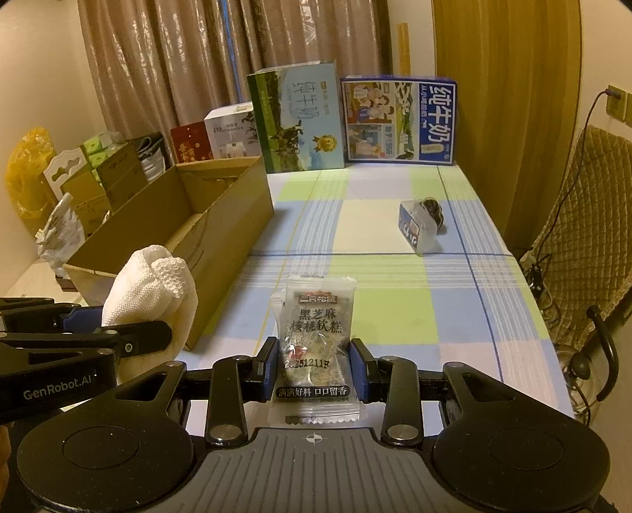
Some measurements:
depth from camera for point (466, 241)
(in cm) 47.5 cm.
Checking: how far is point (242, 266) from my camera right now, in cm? 49.1 cm.
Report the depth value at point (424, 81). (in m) 0.585 m.
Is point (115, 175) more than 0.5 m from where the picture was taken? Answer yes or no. Yes.
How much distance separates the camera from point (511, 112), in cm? 66.1 cm.
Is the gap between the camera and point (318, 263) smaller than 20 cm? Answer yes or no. No.
